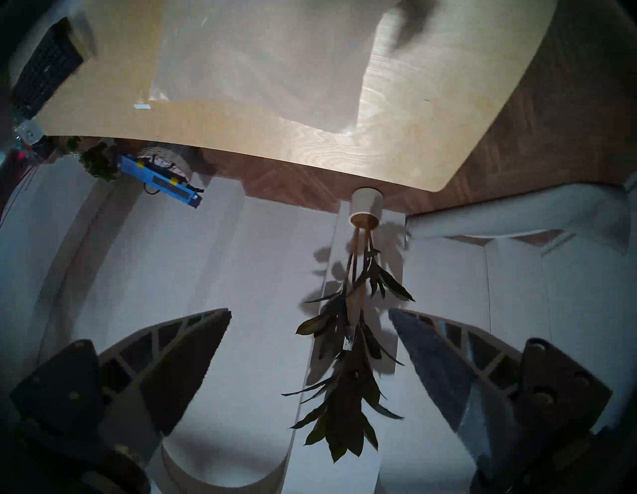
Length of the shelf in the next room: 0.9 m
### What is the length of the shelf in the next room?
0.9 m

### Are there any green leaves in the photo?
Yes, there are dark green leaves in the photo.

### distance from camera to pixel (459, 211)? I need it in m. Digits only.
1.54

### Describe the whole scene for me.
The view appears upside down, with a light wooden table at the top and a pale sheet lying on it. Below it, a leafy plant in a white pot hangs down in the frame against white walls or panels. Two dark gripper fingers reach in from the lower left and lower right.

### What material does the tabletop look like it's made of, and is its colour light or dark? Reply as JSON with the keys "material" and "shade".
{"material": "wood", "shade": "light"}

### I'd like to know the distance between the long blue box located at (161, 181) and pixel (459, 211). I need it in m. Digits only.
1.91

### Which one is deeper in the image, pixel (375, 461) or the long blue box located at (161, 181)?
long blue box located at (161, 181)

### I need to know: is pixel (104, 196) nearer the camera than pixel (534, 275) is?
no

